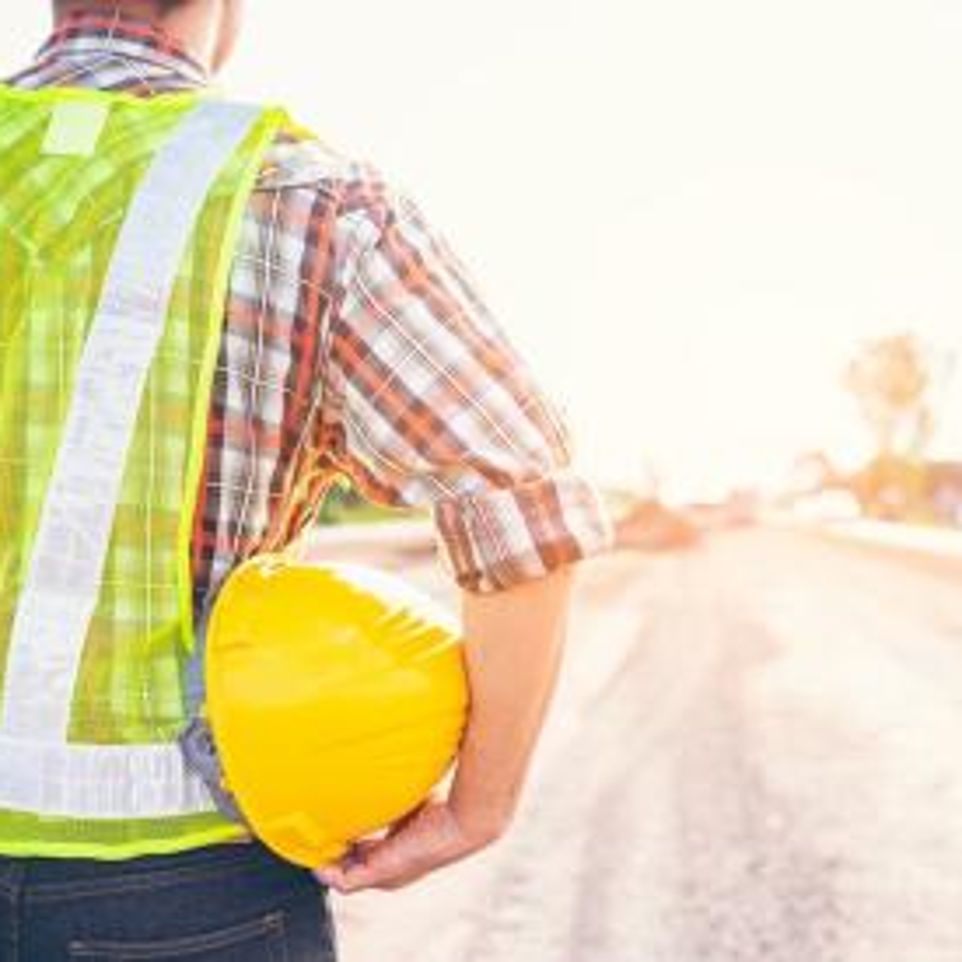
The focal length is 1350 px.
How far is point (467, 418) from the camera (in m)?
1.034
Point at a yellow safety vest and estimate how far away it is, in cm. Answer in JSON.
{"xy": [43, 463], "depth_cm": 100.2}
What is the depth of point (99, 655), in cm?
100.4
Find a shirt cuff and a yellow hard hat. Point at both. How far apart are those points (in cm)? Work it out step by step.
Shirt cuff: at (522, 529), depth ≈ 102.4 cm
Yellow hard hat: at (330, 701), depth ≈ 106.7 cm
Difference in the image plane ≈ 20.4 cm
Depth difference = 106.7 - 102.4 = 4.3 cm
Distance = √(difference in the image plane² + depth difference²) = √(20.4² + 4.3²) = 20.8 cm
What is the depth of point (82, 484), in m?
0.992
